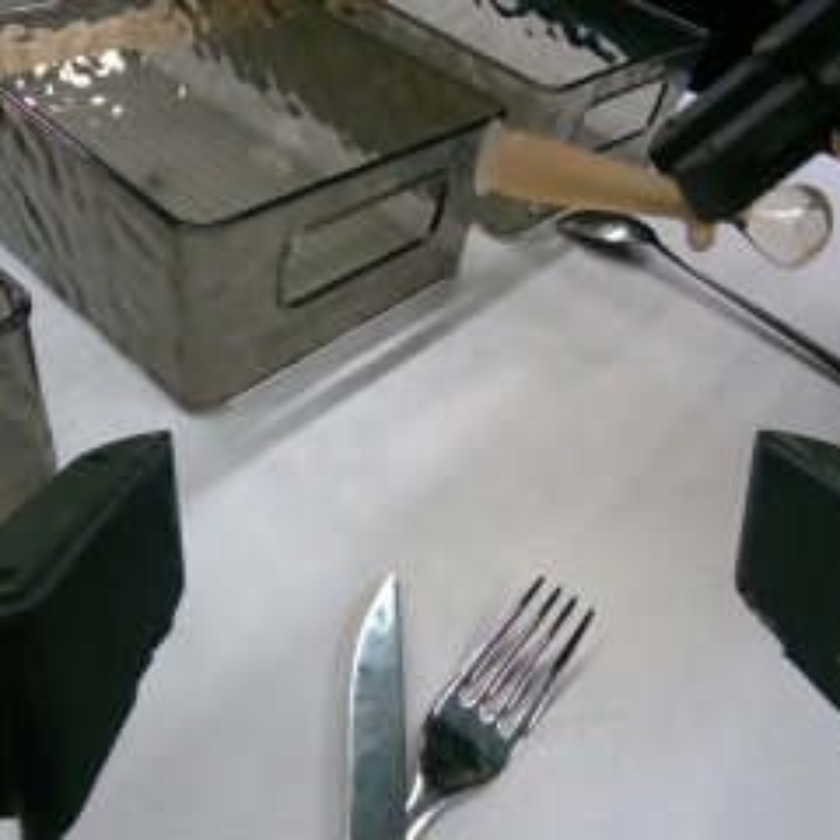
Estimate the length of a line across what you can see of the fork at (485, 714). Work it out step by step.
Actual span ≈ 2.5 cm
Edge pixels: (446, 687), (524, 740)
Span in the image = √((524 − 446)² + (740 − 687)²) = 94 px
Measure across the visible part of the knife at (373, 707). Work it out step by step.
Actual span ≈ 1.5 cm
Edge pixels: (348, 707), (404, 707)
Span in the image = 404 − 348 = 56 px
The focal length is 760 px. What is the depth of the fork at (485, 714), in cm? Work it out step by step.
Depth = focal length × actual span / span in the image = 760 × 2.5 / 94 = 20.2 cm
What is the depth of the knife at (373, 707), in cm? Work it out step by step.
Depth = focal length × actual span / span in the image = 760 × 1.5 / 56 = 20.4 cm
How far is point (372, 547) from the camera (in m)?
0.24
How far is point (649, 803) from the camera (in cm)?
19.7
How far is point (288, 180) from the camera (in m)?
0.37
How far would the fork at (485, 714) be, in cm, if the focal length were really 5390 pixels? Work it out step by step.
Depth = focal length × actual span / span in the image = 5390 × 2.5 / 94 = 143.4 cm
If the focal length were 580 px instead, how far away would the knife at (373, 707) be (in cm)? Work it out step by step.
Depth = focal length × actual span / span in the image = 580 × 1.5 / 56 = 15.5 cm
